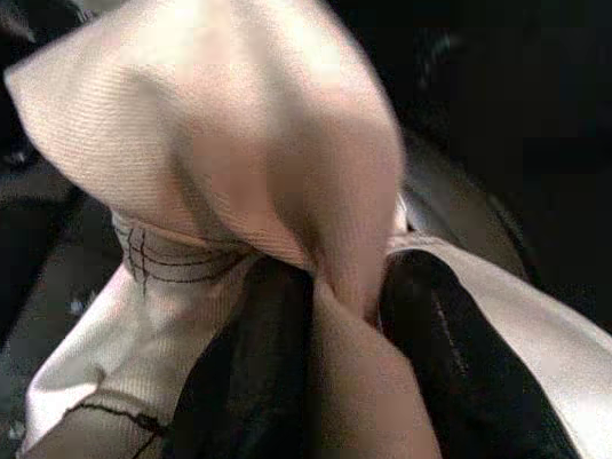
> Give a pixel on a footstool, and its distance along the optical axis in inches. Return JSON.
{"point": null, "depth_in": null}
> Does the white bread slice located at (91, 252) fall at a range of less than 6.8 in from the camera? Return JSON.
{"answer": null}
